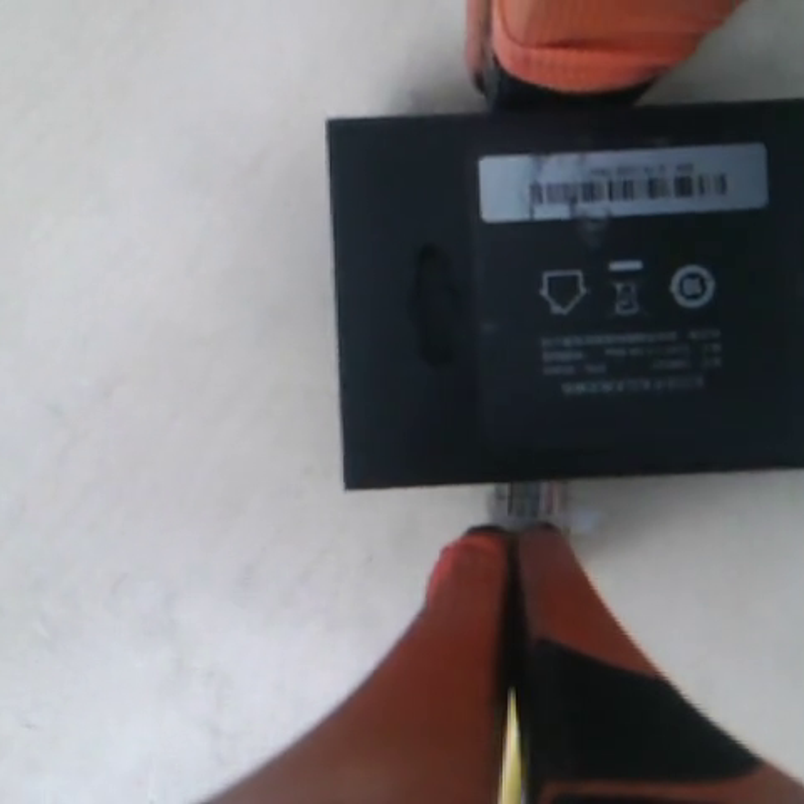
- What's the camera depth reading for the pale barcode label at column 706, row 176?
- About 4.1 inches
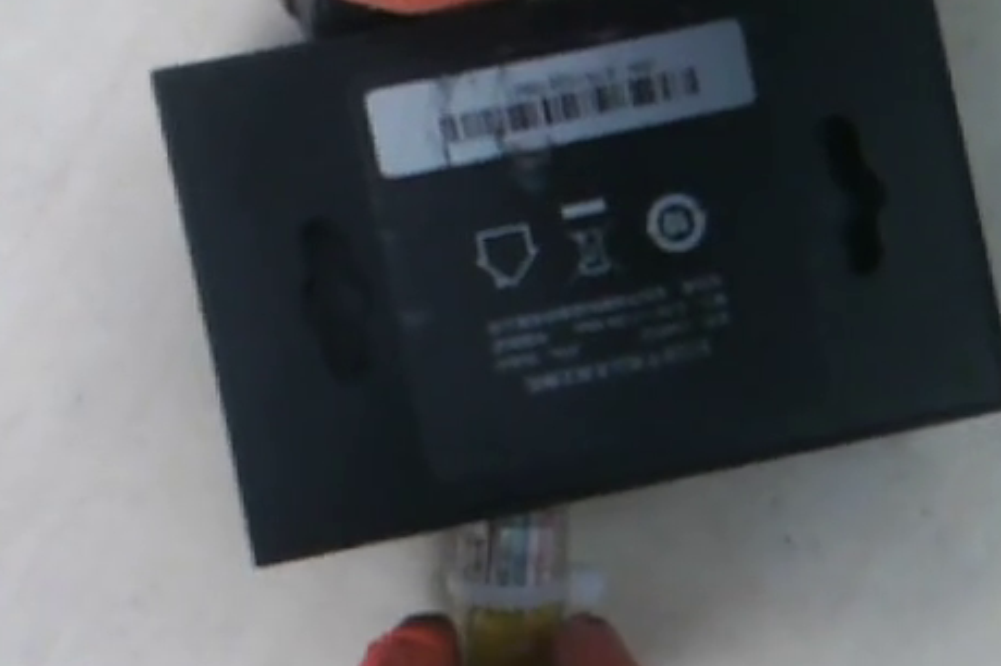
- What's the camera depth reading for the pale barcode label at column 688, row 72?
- About 4.1 inches
